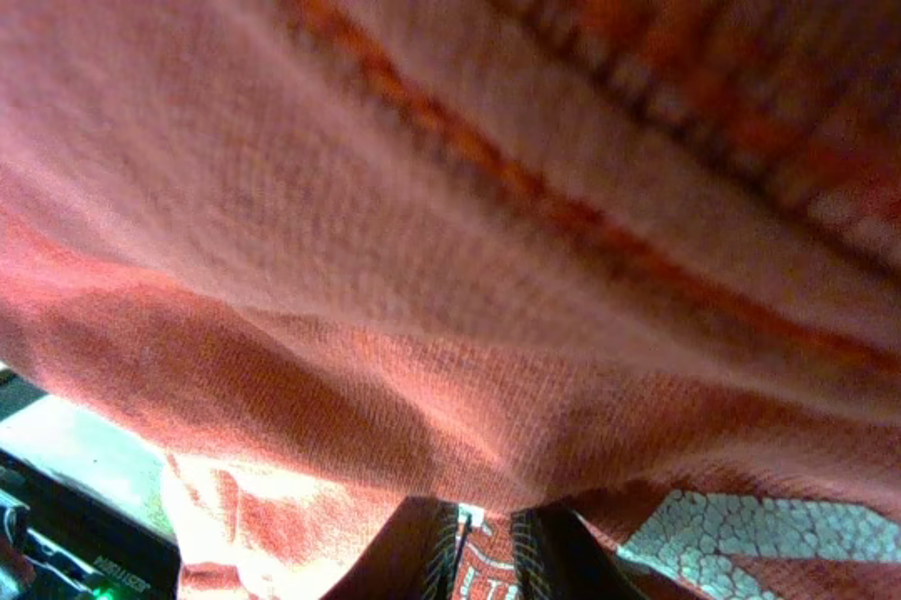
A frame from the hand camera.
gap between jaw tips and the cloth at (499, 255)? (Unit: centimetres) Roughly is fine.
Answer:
Something like 5 centimeters.
